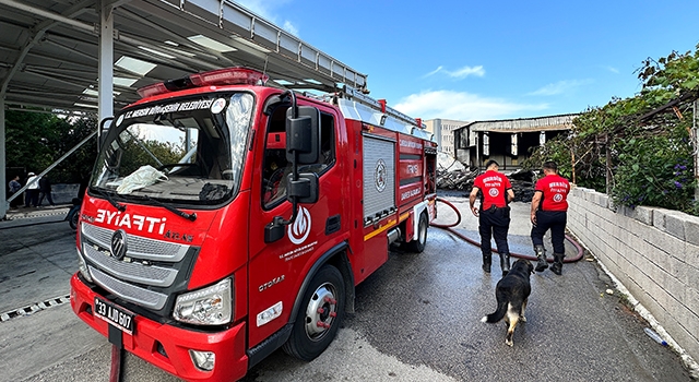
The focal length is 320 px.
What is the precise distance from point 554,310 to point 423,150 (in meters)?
3.42

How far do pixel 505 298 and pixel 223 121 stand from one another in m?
2.91

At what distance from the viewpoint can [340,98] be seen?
11.3 feet

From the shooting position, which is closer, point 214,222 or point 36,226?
point 214,222

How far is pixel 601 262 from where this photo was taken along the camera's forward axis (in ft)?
17.5

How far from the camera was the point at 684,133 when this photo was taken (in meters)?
3.52

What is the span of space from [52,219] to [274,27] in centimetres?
899

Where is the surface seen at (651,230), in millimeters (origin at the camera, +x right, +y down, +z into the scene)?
(3219, 425, 3404)

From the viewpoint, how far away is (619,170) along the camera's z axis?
169 inches

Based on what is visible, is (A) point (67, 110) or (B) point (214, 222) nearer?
(B) point (214, 222)

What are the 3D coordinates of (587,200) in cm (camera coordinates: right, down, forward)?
(465, 18, 625)

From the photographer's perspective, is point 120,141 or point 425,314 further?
point 425,314

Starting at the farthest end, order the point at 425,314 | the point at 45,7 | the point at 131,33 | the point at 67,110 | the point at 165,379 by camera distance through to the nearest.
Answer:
the point at 67,110, the point at 131,33, the point at 45,7, the point at 425,314, the point at 165,379

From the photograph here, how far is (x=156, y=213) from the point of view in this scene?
2.08m

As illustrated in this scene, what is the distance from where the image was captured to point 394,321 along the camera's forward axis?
136 inches

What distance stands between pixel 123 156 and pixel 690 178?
551cm

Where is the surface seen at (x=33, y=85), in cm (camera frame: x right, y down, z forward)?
(-947, -316, 956)

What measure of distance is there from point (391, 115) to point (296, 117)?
320 cm

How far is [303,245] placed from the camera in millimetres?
2504

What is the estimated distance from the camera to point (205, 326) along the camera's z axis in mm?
1900

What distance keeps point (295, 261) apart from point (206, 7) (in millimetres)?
4632

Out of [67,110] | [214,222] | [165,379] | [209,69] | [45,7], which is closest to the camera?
[214,222]

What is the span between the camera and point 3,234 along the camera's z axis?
748 cm
